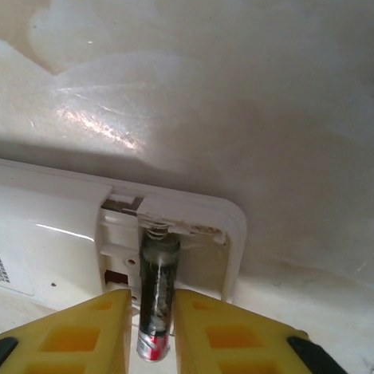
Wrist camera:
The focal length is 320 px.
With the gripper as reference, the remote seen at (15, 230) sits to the left.
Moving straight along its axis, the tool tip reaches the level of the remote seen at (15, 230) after 0.7 centimetres.
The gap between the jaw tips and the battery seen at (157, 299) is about 0.8 centimetres.
